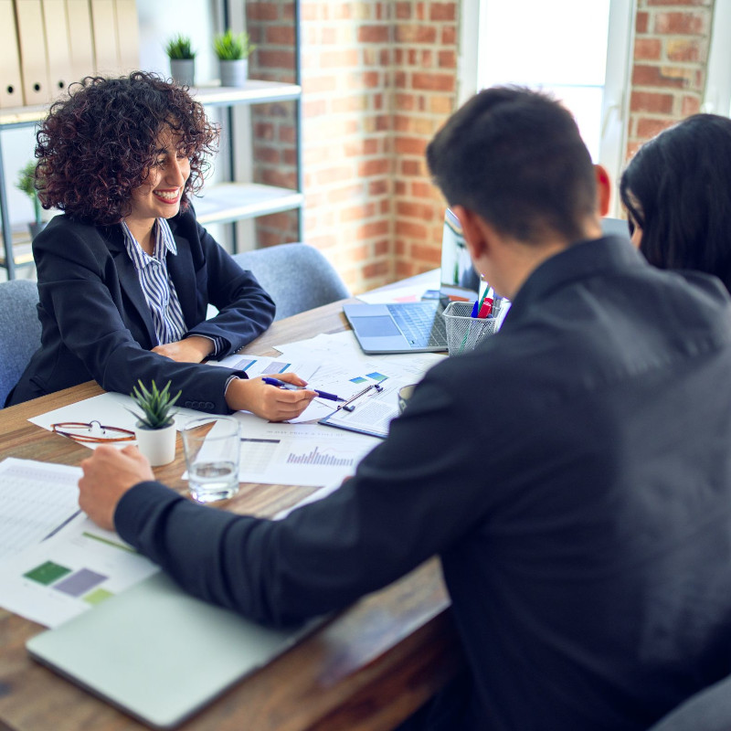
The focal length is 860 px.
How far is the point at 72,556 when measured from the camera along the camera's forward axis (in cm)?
107

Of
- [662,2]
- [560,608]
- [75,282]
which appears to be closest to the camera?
[560,608]

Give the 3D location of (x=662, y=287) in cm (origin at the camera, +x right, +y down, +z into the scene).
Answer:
(31, -8, 90)

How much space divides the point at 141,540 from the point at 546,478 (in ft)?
1.59

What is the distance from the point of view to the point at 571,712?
87 cm

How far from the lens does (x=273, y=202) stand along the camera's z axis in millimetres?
3174

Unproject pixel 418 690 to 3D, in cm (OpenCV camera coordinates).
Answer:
(6, 36, 97)

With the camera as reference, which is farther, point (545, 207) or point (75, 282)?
point (75, 282)

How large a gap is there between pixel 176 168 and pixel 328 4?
1765mm

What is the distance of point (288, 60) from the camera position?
3.27 metres

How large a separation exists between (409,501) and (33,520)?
59 centimetres

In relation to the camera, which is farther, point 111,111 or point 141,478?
point 111,111

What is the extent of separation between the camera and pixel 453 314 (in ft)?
6.04

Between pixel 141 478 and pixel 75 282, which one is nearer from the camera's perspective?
pixel 141 478

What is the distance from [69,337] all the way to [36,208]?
973 mm

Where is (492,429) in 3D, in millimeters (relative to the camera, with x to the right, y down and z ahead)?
(116, 59, 792)

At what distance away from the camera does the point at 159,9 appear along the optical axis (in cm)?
309

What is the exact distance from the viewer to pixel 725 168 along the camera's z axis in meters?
1.31

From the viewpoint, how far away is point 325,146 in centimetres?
354

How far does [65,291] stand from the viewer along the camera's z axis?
1704mm

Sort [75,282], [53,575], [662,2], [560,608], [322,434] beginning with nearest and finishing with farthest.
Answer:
[560,608] < [53,575] < [322,434] < [75,282] < [662,2]

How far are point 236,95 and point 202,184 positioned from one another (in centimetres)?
84

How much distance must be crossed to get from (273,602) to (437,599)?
215 mm
